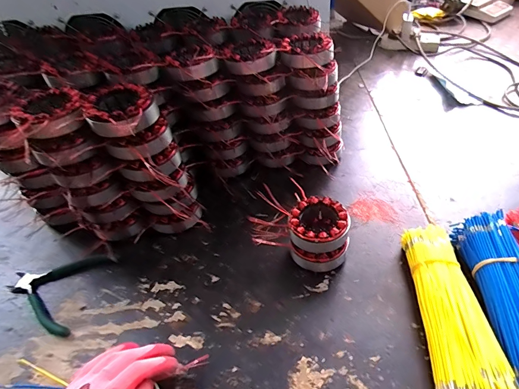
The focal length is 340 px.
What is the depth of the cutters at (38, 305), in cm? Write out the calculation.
Endpoints: (103, 255), (52, 334)
Real size ≈ 13.7 cm
Size in pixels = √((103 - 52)² + (334 - 255)²) = 94 px
Distance = focal length × real size / size in pixels = 340 × 13.7 / 94 = 49.6 cm
